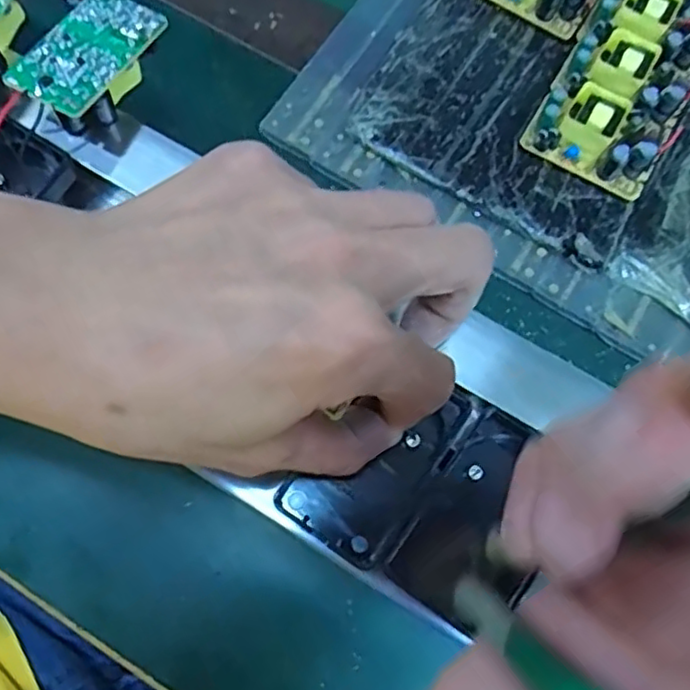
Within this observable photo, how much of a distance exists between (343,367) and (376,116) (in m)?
0.218

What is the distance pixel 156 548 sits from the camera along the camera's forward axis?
0.299m

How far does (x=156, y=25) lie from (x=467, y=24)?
0.579 ft

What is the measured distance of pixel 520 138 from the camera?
342 mm

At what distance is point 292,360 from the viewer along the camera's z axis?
0.163 metres

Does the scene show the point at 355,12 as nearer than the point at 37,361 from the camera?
No

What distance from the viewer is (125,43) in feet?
0.882

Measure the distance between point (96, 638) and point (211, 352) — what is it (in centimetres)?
19.4

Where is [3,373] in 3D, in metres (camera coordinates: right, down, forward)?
(-0.086, 0.007, 0.162)

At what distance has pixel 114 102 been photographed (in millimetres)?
283

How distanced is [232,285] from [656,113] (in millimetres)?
268

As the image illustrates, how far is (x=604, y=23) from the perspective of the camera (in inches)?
13.74

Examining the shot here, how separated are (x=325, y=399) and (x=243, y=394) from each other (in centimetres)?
2.2

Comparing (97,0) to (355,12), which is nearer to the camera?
(97,0)

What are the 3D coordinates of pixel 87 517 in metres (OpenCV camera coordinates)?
(-0.122, 0.082, 0.305)

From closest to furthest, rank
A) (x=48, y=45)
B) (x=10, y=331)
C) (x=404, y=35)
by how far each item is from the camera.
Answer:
(x=10, y=331)
(x=48, y=45)
(x=404, y=35)

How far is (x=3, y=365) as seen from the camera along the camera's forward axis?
16.1 cm

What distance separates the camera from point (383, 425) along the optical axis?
23.2 cm

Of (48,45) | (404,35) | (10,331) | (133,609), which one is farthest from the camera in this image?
(404,35)

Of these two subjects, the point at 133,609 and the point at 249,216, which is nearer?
the point at 249,216

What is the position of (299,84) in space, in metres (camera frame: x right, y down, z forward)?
(-0.025, -0.141, 0.357)

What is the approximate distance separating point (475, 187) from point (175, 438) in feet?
0.725

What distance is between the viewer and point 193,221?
0.175 meters
